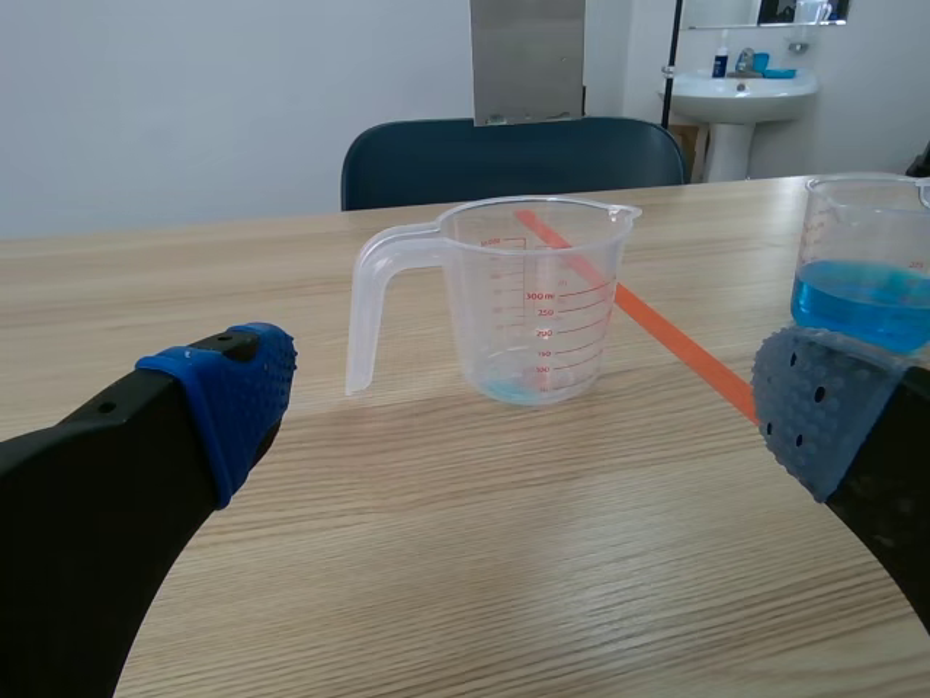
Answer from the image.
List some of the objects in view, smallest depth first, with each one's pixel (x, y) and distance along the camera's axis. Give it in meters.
- clear plastic measuring cup: [531, 284]; 0.243 m
- clear plastic measuring cup: [863, 268]; 0.306 m
- dark blue chair: [417, 162]; 0.708 m
- white pedestal sink: [733, 108]; 1.767 m
- soap bottle: [721, 57]; 1.774 m
- metal faucet: [744, 69]; 1.812 m

